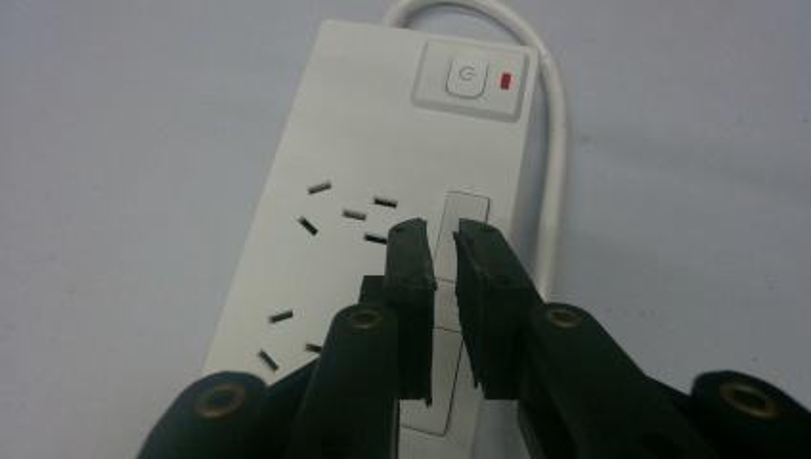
**Question:** What length does the square power button at column 471, row 75 have?
Options: 7.8 centimeters | 3.7 centimeters | 16.5 centimeters | 1.7 centimeters
**Answer:** 3.7 centimeters

**Question:** depth of the square power button at column 471, row 75
Options: 27.9 centimeters | 7.6 centimeters | 14.5 centimeters
**Answer:** 14.5 centimeters

**Question:** How far back from the lens is the power strip at column 404, row 144?
Options: 8.9 centimeters | 14.2 centimeters
**Answer:** 14.2 centimeters

